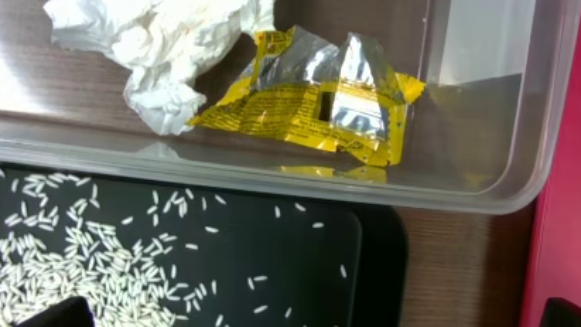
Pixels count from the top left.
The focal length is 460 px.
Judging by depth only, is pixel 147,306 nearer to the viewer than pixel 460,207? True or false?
False
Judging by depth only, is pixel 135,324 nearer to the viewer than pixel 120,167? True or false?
False
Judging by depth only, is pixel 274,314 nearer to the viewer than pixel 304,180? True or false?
False
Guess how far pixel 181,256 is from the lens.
Maybe 22.7 centimeters.
